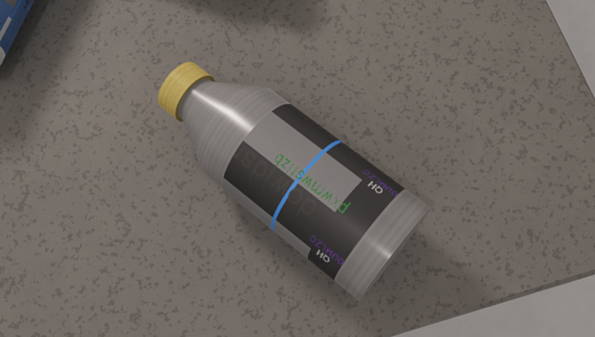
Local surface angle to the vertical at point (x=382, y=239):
81 deg
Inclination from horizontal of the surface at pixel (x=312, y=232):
45 deg
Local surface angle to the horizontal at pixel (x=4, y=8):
74 deg
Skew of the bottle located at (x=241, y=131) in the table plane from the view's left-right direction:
40 deg
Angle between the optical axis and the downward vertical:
19 deg
